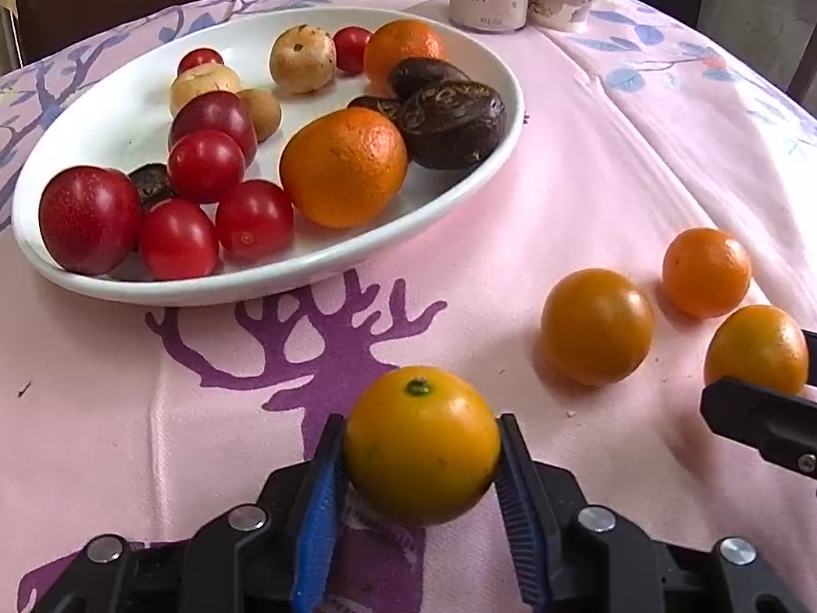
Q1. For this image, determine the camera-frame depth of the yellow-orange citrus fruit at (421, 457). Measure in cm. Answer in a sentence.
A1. Seen from the camera, the yellow-orange citrus fruit at (421, 457) lies at a depth of 9.6 cm.

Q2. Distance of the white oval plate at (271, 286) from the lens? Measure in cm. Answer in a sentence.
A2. From where the picture was taken, the white oval plate at (271, 286) is about 14.0 cm away.

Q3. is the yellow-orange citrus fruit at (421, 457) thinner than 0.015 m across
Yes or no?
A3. No

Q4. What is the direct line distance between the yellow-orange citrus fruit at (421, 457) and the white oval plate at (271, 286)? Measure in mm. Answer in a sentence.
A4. The direct distance between the yellow-orange citrus fruit at (421, 457) and the white oval plate at (271, 286) works out to 73 mm.

